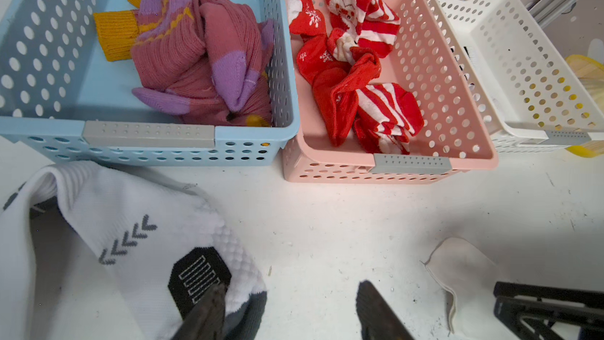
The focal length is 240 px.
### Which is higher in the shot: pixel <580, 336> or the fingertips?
The fingertips are higher in the shot.

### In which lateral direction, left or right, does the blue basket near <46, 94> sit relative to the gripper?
left

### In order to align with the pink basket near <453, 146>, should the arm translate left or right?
Pretty sure it's right.

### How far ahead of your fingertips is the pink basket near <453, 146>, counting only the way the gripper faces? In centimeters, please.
19.5 cm ahead.

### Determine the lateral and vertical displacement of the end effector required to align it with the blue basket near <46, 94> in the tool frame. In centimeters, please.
The gripper should go 20.1 cm to the left and 3.8 cm up.

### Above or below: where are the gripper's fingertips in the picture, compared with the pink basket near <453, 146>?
The gripper's fingertips appear below the pink basket near <453, 146> in the picture.

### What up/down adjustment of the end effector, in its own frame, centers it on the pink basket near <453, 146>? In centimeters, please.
In the tool frame, the vertical correction needed to align with the pink basket near <453, 146> is 3.3 cm down.

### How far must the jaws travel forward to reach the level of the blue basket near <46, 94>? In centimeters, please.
Around 14.1 cm to go.

